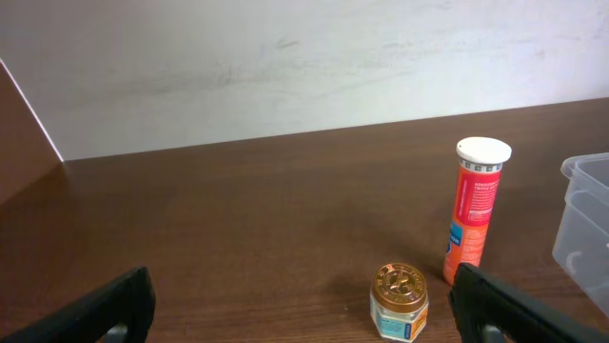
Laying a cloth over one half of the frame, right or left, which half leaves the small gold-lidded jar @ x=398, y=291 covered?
right
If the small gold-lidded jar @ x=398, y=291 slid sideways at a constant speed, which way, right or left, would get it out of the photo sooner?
right
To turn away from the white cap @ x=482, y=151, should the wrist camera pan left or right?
left
